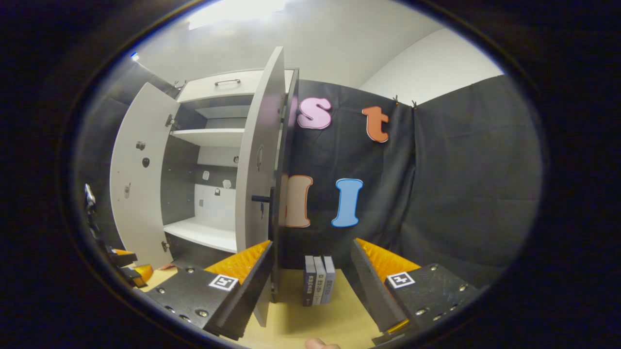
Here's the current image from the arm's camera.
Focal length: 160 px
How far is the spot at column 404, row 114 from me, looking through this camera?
approximately 0.856 meters
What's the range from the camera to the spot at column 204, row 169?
approximately 0.690 meters
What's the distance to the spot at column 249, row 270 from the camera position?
approximately 0.087 meters
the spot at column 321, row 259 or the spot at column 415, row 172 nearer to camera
the spot at column 321, row 259
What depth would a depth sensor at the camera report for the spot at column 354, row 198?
approximately 0.842 meters
